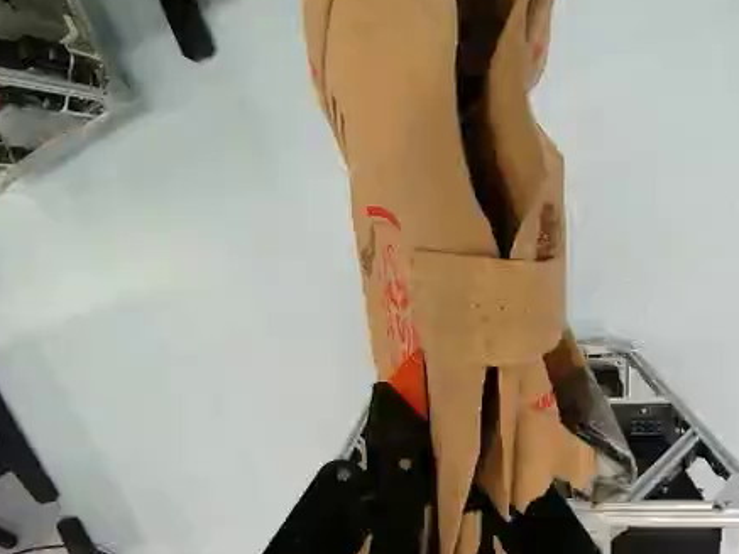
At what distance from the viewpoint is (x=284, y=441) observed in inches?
47.74

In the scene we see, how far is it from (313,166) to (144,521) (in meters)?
1.34

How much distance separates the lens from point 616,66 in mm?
787

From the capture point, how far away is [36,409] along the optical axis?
145.7 cm

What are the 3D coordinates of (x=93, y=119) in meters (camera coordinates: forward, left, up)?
(1.056, 0.631, 0.364)

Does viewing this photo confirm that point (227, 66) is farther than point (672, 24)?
Yes

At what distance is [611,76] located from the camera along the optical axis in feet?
2.60

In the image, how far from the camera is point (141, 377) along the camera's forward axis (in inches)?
51.49

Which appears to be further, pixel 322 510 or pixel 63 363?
pixel 63 363

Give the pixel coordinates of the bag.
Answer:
[486, 304]

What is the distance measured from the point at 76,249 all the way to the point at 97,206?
0.15m

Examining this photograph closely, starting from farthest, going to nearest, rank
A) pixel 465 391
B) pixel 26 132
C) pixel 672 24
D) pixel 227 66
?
pixel 26 132, pixel 227 66, pixel 672 24, pixel 465 391

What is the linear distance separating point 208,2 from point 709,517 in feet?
4.29

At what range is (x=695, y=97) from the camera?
0.75m

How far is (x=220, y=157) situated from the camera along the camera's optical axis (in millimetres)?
1079

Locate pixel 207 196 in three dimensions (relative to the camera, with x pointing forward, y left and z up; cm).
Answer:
(111.4, 40.5, 20.1)

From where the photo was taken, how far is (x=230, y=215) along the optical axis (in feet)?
3.63

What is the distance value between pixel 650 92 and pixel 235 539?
1.71 m
